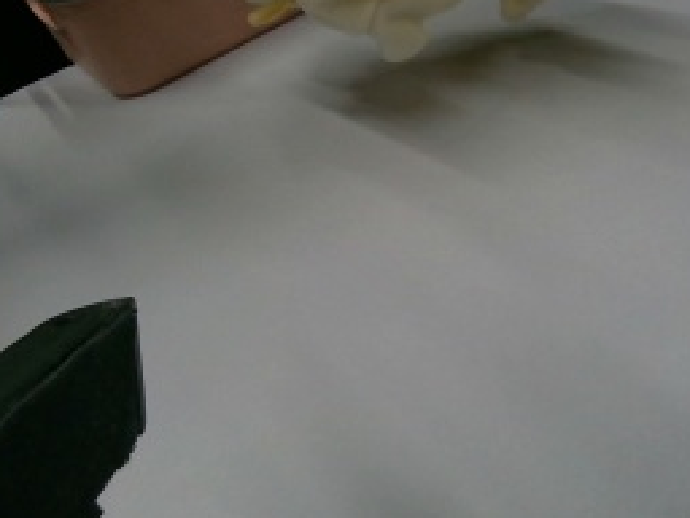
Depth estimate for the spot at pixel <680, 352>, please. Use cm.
17.3 cm
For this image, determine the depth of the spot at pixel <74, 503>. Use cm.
7.3 cm
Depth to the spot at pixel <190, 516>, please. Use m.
0.181 m
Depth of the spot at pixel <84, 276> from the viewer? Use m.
0.293 m
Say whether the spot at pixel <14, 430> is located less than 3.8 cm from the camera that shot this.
no
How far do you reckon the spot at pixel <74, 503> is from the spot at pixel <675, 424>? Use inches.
6.0 in
